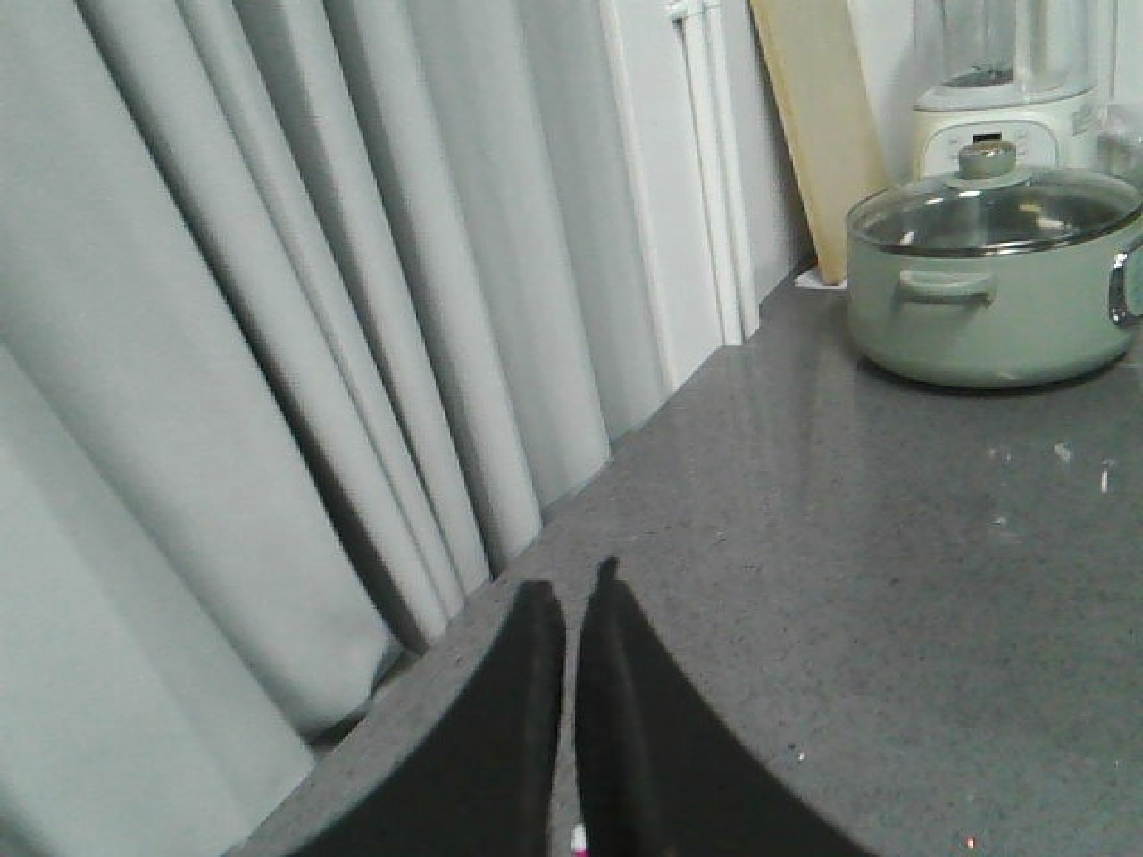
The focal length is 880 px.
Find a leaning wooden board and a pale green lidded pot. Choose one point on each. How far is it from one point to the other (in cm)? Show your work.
Leaning wooden board: pixel (822, 125), depth ≈ 98.1 cm
Pale green lidded pot: pixel (1001, 268), depth ≈ 68.5 cm
Gap in the image plane ≈ 20.7 cm
Depth gap = 98.1 - 68.5 = 29.6 cm
Distance = sqrt(gap in the image plane^2 + depth gap^2) = sqrt(20.7^2 + 29.6^2) = 36.1 cm
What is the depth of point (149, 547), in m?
0.431
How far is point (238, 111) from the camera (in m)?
0.460
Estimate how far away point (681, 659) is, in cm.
54.4
